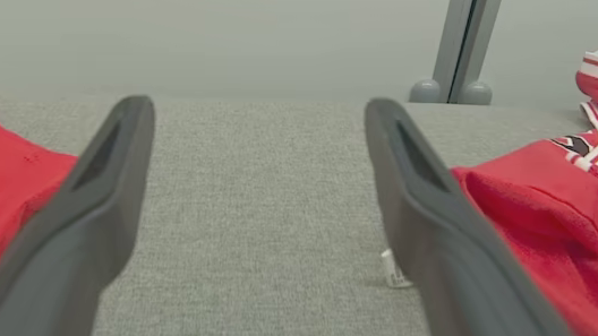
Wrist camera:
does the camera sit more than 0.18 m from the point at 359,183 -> yes
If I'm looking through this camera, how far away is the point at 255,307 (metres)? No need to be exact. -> Depth: 0.26 m.
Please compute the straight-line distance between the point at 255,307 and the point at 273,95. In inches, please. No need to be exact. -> Roughly 20 in in a straight line.
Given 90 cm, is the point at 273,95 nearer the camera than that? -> yes
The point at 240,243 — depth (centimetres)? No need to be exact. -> That's 29 cm.
